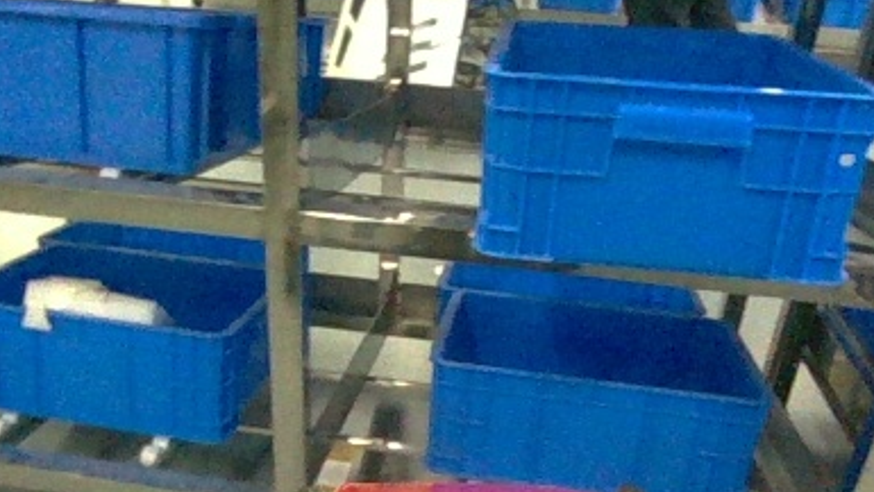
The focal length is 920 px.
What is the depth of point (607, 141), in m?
0.751
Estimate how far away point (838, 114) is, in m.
0.719
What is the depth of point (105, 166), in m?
1.024
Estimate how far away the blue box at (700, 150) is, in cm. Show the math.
Physical size ≈ 30.7 cm
Opposite edges: (487, 134), (863, 164)
Size in the image = √((863 - 487)² + (164 - 134)²) = 377 px
Depth = focal length · physical size / size in the image = 920 · 30.7 / 377 = 74.9 cm
